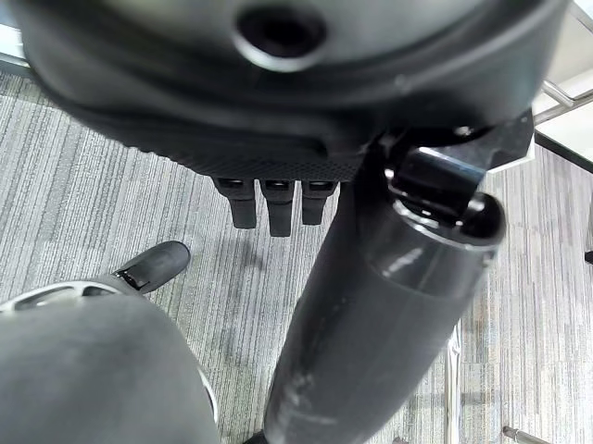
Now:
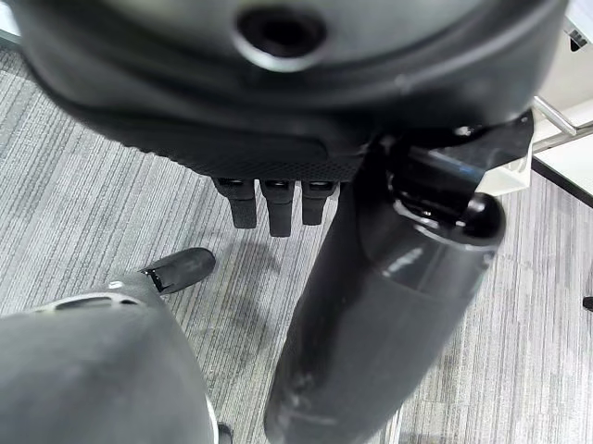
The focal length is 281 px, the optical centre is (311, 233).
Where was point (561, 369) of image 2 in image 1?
[572, 320]
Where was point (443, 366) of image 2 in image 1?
[475, 331]
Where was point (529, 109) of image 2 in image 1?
on the gripper
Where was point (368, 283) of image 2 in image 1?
on the gripper
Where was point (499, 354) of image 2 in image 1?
[520, 313]
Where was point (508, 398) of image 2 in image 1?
[531, 351]
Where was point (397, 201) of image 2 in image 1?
on the gripper
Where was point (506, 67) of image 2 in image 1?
on the gripper
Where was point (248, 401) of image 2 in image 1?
hidden
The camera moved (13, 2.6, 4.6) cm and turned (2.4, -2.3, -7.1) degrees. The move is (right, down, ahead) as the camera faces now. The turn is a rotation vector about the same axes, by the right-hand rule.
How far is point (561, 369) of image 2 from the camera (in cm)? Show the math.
In image 1: (572, 320)
Lens distortion: small
Corrected for the turn = (572, 320) rotated by (-2.4, 2.3, 7.1) degrees = (584, 371)
Parallax in x = 584 - 561 = 23 px
Pixels from centre = 584 - 311 = 273 px
Depth = (focal length * move right - pixels from centre * move ahead) / parallax = (281 * 13 - 273 * 4.6) / 23 = (3653 - 1255.8) / 23 = 2397.2 / 23 = 104.2 cm
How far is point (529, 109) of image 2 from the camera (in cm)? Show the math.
In image 1: it moves with the camera, so can't triangulate
Depth: about 6.4 cm
